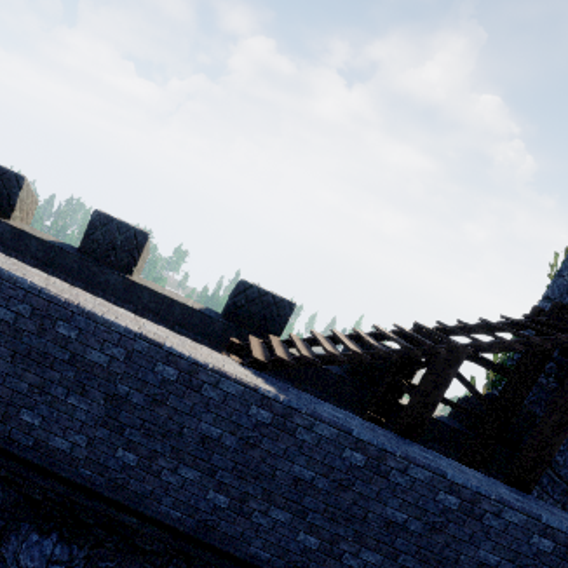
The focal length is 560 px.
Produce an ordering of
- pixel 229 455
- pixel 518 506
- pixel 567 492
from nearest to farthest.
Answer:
pixel 229 455, pixel 518 506, pixel 567 492

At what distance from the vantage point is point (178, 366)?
26.3 ft

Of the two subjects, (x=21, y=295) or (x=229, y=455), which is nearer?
(x=21, y=295)

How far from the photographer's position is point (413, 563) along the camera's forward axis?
28.4 ft

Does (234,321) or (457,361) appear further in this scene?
(234,321)

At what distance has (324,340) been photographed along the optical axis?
1016 centimetres

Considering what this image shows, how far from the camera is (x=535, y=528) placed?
28.8ft

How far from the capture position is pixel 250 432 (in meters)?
8.21

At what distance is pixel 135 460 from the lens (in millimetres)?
8072

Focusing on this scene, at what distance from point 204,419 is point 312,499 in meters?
2.03

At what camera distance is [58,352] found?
7772 millimetres

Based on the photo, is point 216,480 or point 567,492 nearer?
point 216,480

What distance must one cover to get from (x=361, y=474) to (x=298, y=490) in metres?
0.95

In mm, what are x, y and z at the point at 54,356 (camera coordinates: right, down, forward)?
(-3406, 1083, 7773)

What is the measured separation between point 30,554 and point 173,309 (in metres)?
5.64

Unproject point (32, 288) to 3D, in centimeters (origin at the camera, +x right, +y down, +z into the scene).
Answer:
(-368, 7, 764)

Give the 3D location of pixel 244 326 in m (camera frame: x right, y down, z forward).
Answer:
(-0.92, 0.98, 12.36)

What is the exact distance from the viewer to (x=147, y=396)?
8.00 metres

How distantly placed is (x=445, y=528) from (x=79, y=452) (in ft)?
18.3

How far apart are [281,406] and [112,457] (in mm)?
2680

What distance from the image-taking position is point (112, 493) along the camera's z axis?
8043 mm

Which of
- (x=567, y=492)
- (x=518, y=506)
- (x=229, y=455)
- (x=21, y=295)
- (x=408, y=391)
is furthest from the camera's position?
(x=567, y=492)

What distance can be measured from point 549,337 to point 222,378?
17.1 feet
